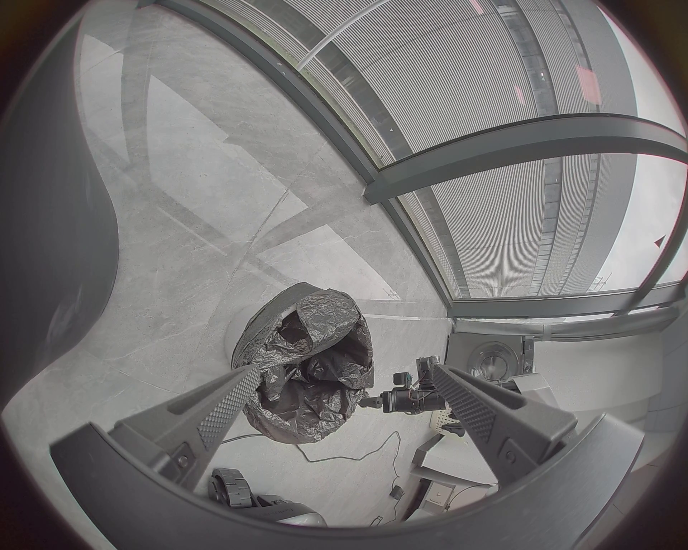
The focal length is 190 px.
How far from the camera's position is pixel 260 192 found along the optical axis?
0.435 meters

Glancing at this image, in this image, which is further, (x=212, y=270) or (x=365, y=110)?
(x=365, y=110)

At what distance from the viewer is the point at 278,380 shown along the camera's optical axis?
19.6 centimetres

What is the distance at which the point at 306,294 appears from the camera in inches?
9.51

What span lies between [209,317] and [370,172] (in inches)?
31.00

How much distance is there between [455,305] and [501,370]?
0.767 meters

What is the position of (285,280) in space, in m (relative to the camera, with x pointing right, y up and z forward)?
(-0.156, -0.012, 0.480)

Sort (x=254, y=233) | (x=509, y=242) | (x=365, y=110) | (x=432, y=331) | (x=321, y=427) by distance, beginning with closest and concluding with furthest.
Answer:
(x=321, y=427), (x=254, y=233), (x=365, y=110), (x=509, y=242), (x=432, y=331)

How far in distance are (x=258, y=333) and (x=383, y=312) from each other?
68.9 centimetres

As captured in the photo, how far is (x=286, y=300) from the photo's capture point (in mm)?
223

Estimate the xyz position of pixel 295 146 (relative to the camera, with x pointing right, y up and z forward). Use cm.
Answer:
(-15.9, 42.0, 51.7)

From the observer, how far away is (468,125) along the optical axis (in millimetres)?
464

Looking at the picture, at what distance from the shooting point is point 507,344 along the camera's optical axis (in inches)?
50.04

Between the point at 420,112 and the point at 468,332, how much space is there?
1902mm

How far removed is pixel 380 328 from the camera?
792mm

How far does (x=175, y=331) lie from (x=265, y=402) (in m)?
0.261

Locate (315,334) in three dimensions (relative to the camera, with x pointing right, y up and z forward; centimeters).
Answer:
(-3.4, -6.8, 20.9)

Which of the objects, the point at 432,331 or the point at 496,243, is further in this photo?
the point at 432,331

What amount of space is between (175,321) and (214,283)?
114 mm

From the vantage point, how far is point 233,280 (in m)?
0.381

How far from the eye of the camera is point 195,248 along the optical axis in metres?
0.322

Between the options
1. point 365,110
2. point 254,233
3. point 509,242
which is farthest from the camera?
point 509,242
